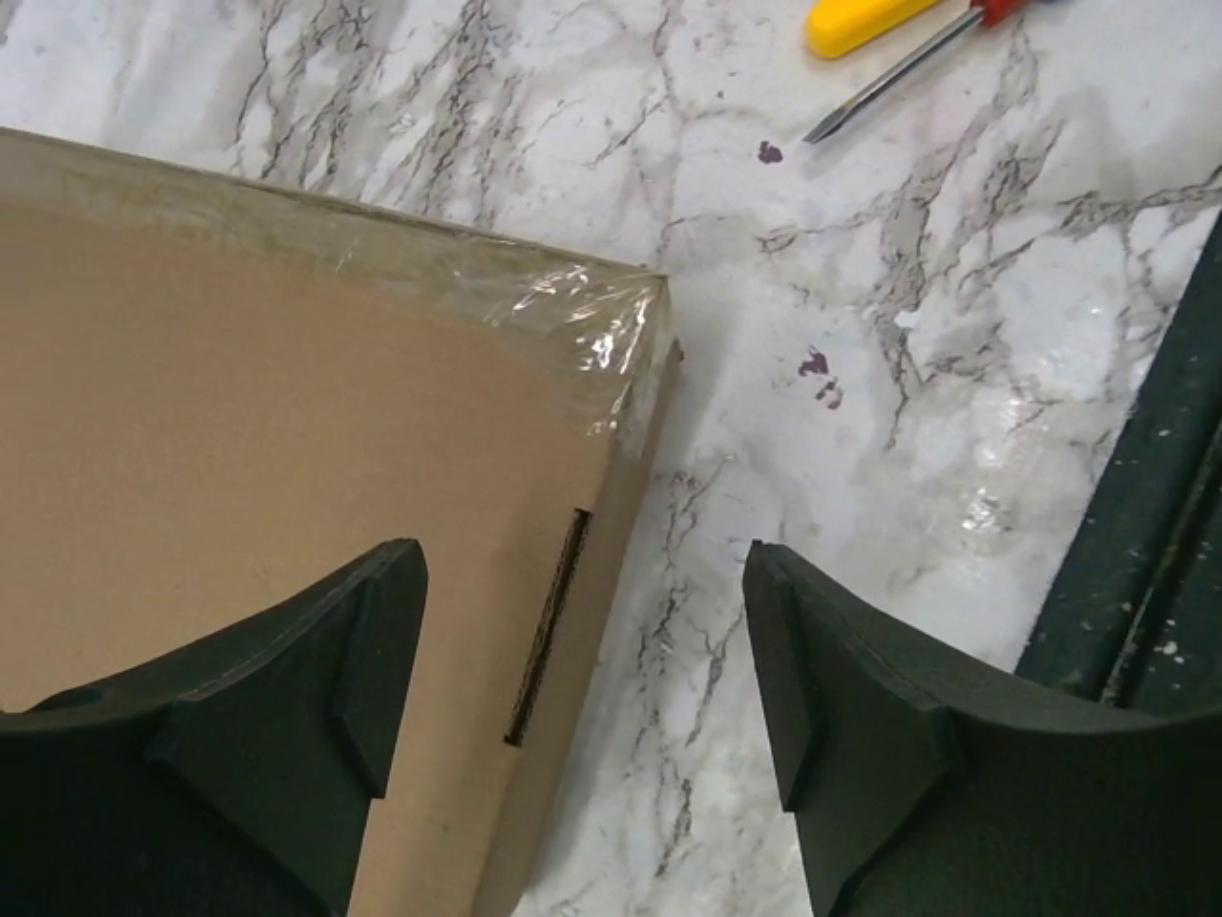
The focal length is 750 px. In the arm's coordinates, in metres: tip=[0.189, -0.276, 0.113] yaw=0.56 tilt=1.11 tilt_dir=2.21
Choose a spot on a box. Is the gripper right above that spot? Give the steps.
Box: at (260, 383)
Spot straight below the gripper: (646, 592)
Error right in the image ≈ -0.098 m
Error up in the image ≈ 0.054 m
Image right, in the arm's axes = (cos(yaw), sin(yaw)) = (cos(0.56), sin(0.56)) = (0.847, 0.531)
Image up, in the arm's axes = (-sin(yaw), cos(yaw)) = (-0.531, 0.847)
Move = error right × image right + error up × image up = -0.098 × (0.847, 0.531) + 0.054 × (-0.531, 0.847) = (-0.112, -0.006) m
Target = tip + move = (0.189, -0.276) + (-0.112, -0.006) = (0.077, -0.282) m
Distance to move = √((-0.112)² + (-0.006)²) = 0.112 m
Lined up (within 0.02 m)? 0.112 ≥ 0.02, so no
